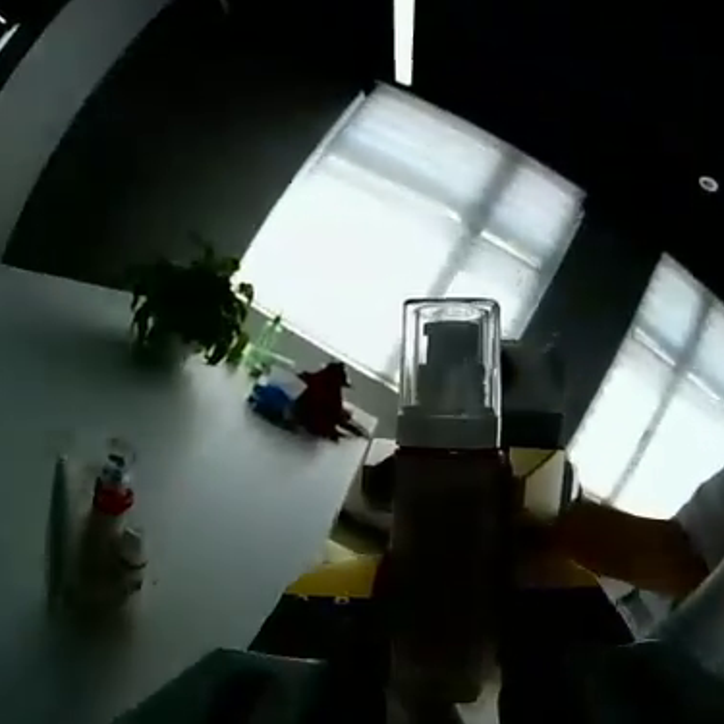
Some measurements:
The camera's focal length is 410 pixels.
width across the bottle seen at <450, 475> - 30 mm
the bottle seen at <450, 475> to the potted plant seen at <190, 306> straight line - 1013 mm
